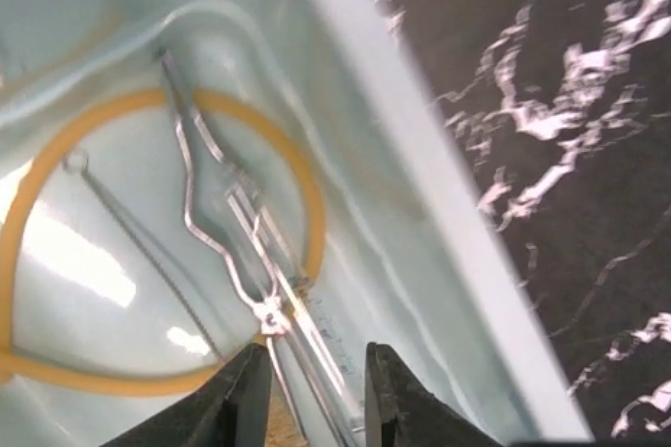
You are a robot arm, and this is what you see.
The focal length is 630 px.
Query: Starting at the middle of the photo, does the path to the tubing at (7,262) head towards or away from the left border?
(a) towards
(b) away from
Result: (a) towards
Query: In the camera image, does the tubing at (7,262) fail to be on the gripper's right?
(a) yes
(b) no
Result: (a) yes
